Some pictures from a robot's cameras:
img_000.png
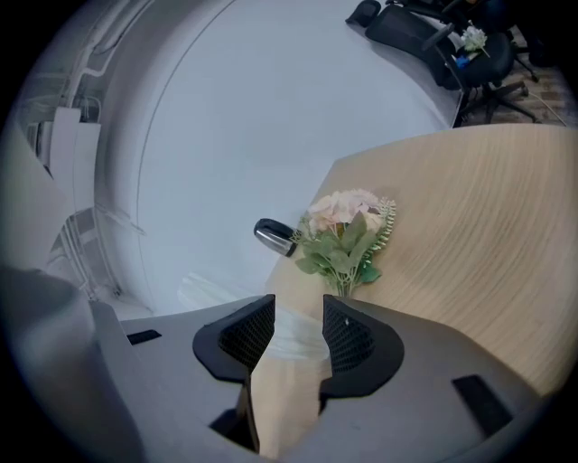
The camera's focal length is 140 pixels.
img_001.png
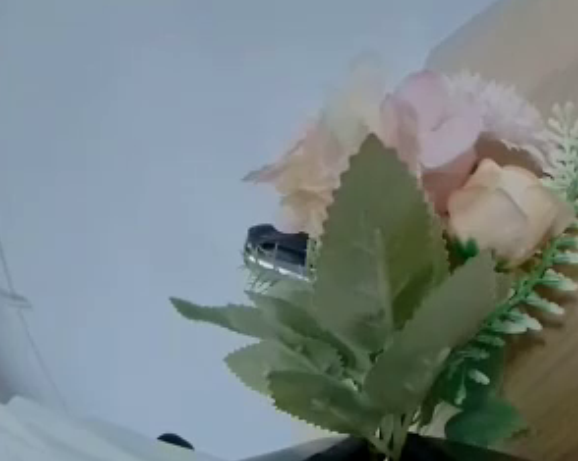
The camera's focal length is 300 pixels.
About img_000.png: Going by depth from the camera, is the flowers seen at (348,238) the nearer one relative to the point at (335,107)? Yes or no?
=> yes
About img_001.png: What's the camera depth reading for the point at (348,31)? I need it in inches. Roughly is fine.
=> roughly 23 inches
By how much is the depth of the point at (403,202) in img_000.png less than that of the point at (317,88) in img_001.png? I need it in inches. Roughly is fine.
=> 19 inches
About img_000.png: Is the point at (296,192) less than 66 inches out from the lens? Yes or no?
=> yes
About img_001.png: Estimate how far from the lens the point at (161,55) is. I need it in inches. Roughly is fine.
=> roughly 27 inches
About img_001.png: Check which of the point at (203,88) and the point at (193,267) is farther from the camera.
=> the point at (193,267)
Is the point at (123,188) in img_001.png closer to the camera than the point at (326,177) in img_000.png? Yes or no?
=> no
